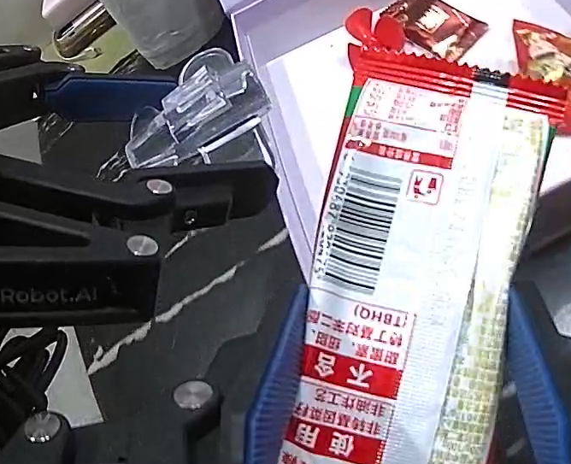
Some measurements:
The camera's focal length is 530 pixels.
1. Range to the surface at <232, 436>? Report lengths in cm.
7.9 cm
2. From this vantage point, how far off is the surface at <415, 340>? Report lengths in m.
0.114 m
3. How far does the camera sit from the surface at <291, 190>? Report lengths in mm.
289 mm
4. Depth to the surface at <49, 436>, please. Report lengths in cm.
7.7 cm
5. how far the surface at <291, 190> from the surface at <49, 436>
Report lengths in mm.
223 mm
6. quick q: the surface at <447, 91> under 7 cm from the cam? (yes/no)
no
